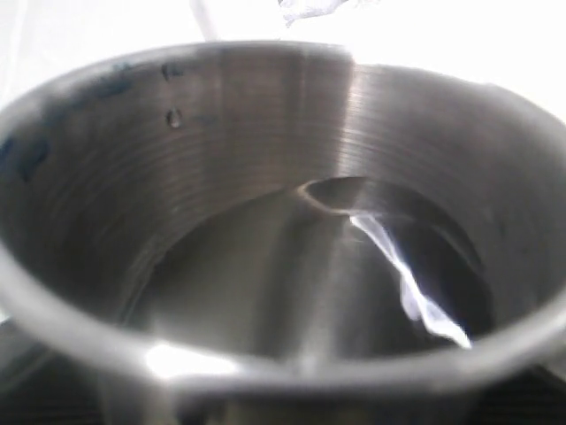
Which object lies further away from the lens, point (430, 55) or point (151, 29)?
point (430, 55)
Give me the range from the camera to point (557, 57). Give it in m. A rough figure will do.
0.49
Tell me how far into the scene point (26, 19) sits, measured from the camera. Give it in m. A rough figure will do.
0.37
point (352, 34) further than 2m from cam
nope
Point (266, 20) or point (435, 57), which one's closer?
point (435, 57)
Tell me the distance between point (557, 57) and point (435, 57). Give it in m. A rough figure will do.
0.14
